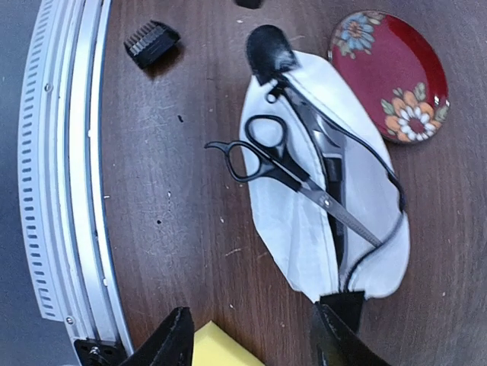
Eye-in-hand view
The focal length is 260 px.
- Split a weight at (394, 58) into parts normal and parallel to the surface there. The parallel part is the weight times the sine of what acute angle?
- 1°
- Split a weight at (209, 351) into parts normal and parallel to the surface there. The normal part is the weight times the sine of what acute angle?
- 86°
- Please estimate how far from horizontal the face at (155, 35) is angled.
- 12°
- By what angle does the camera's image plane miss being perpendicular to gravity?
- 1°
